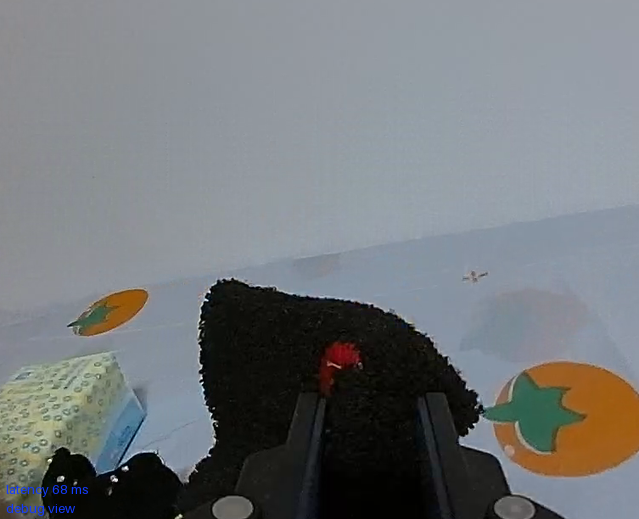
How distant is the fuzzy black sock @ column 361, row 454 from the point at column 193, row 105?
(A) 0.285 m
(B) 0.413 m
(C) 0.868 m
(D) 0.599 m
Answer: (B)
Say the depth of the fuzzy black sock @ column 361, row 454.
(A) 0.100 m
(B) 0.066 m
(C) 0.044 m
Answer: (A)
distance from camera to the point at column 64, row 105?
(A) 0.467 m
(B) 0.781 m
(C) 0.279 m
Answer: (A)
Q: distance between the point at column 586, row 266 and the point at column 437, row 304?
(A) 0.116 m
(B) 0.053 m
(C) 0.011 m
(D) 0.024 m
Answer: (A)
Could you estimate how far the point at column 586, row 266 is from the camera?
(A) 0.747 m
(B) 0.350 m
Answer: (B)
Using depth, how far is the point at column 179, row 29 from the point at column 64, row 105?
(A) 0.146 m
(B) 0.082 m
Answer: (A)
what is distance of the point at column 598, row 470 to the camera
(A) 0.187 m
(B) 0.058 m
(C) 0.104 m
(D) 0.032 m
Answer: (A)
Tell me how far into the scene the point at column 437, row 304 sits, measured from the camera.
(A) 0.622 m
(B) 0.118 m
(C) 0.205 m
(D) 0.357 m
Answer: (D)
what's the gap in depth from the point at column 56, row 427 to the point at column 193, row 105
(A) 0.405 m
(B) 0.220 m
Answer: (B)
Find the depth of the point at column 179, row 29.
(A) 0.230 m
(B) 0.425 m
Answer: (B)
